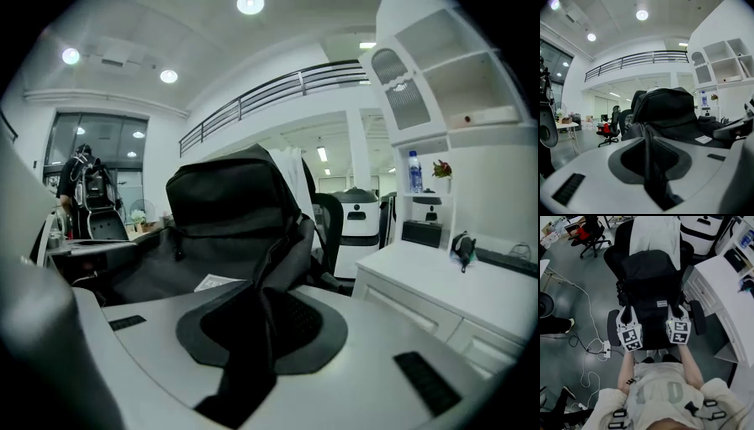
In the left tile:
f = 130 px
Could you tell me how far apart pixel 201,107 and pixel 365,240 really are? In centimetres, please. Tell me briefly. About 513.9 cm, straight-line.
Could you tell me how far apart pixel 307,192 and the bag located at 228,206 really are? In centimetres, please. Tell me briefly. About 22.4 cm, straight-line.
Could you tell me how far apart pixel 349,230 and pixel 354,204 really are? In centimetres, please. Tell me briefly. About 25.7 cm, straight-line.
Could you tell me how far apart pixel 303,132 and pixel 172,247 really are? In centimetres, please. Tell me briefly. About 335.4 cm, straight-line.
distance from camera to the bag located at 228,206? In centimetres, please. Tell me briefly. 17.4 cm, roughly.
